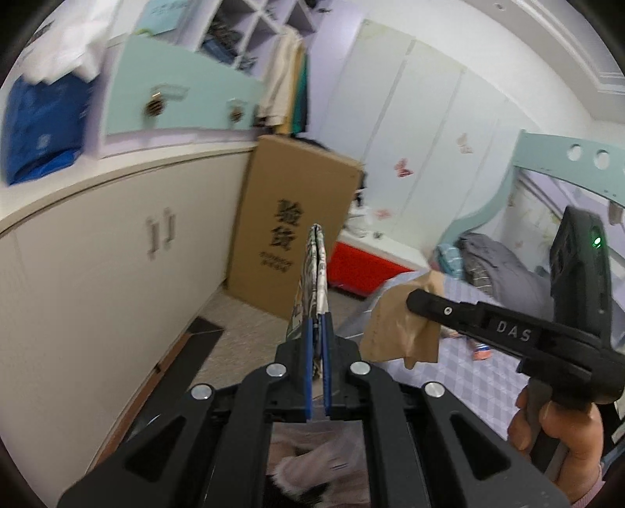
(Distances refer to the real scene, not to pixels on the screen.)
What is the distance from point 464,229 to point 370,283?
2.768ft

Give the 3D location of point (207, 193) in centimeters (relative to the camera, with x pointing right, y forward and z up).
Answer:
(-35.1, 71.3, 22.5)

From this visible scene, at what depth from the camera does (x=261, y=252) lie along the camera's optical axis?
1.084 metres

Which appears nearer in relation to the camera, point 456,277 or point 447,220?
point 456,277

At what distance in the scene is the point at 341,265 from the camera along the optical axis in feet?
4.820

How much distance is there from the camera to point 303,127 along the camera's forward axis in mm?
1113

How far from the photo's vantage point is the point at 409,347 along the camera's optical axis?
0.530ft

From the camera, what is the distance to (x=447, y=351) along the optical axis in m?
0.299

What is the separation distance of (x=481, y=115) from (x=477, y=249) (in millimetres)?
965

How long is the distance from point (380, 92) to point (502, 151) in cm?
99.1

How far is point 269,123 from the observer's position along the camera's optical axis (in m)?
0.969

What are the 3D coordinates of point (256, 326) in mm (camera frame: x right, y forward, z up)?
(-282, 1131, -320)

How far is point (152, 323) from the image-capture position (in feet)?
2.042

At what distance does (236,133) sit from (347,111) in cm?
82.5

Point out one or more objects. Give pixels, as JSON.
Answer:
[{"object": "folded newspaper", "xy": [313, 274]}]

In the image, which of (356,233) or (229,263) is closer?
(229,263)

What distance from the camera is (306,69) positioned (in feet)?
3.139

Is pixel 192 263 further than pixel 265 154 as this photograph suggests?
No
